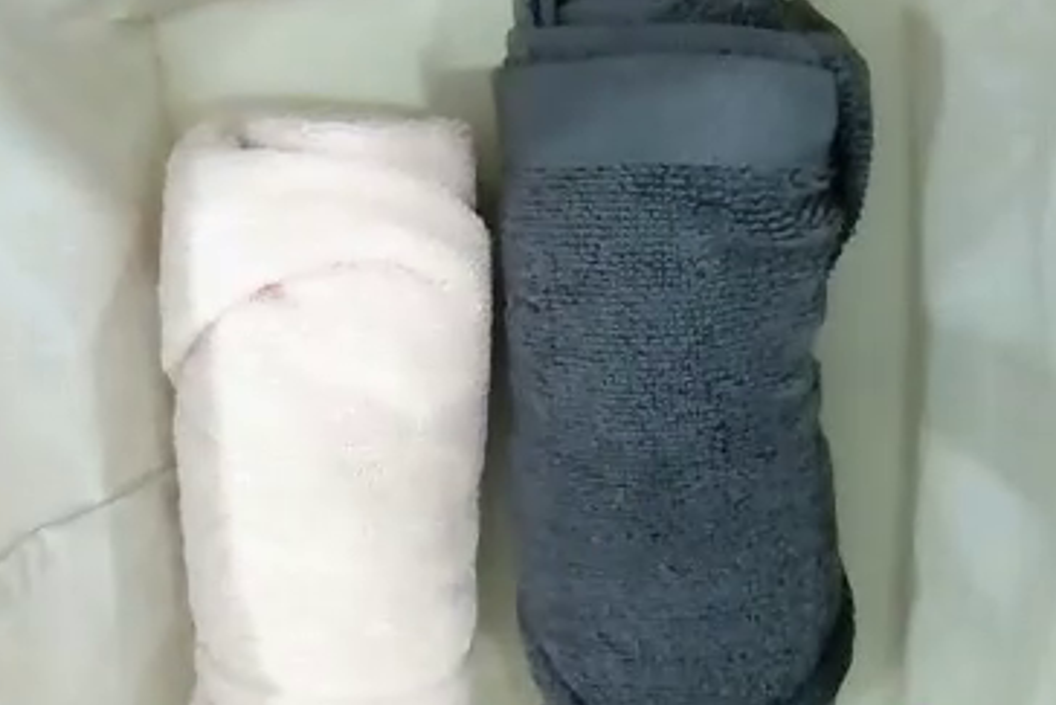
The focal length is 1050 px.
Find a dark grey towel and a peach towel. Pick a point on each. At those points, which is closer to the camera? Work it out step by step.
Dark grey towel: at (677, 410), depth ≈ 21.0 cm
Peach towel: at (332, 500), depth ≈ 23.2 cm
Depths: 21.0 < 23.2
Closer to the camera: dark grey towel
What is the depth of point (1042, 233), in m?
0.189
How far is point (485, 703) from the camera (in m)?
0.315
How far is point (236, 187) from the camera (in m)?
0.216
